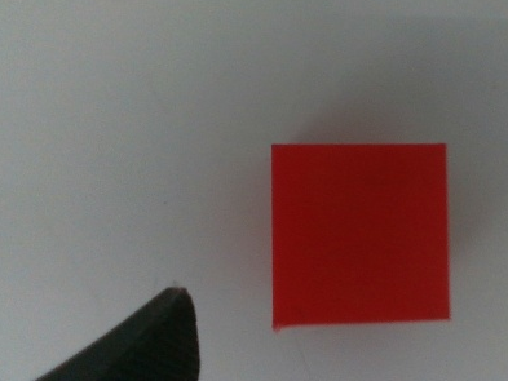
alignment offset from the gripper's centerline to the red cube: Left by 2 mm, up by 6 mm.
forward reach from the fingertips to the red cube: 38 mm.
